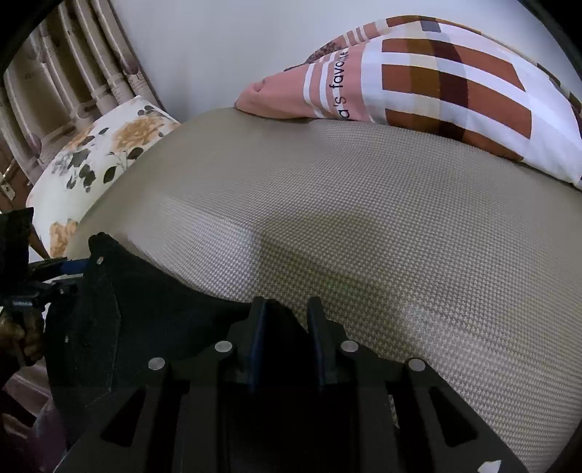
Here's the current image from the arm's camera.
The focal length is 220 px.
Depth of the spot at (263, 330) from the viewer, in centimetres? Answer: Roughly 9.5 centimetres from the viewpoint.
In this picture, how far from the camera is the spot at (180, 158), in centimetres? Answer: Roughly 34.2 centimetres from the viewpoint.
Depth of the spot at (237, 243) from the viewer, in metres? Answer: Estimated at 0.171 metres.
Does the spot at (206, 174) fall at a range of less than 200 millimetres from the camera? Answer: No
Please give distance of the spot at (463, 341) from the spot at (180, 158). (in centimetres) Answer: Best guess: 43.7 centimetres.
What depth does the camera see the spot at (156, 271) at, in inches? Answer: The spot at (156, 271) sits about 6.3 inches away.
